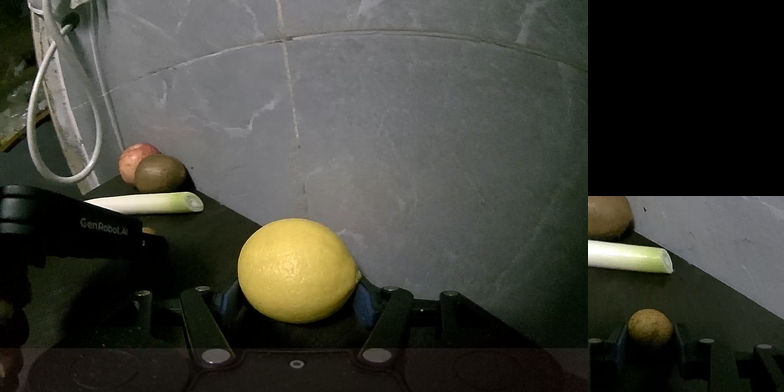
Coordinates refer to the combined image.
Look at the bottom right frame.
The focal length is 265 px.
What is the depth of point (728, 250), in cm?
20.9
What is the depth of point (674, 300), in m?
0.206
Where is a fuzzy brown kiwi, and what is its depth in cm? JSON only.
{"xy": [594, 209], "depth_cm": 20.9}
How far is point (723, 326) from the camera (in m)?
0.195
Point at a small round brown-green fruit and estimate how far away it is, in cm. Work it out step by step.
Position in the image: (649, 328)
Edges: (634, 313), (666, 344)
Apparent size = √((666 - 634)² + (344 - 313)²) = 45 px
True size ≈ 2.7 cm
Depth = focal length · true size / apparent size = 265 · 2.7 / 45 = 15.9 cm
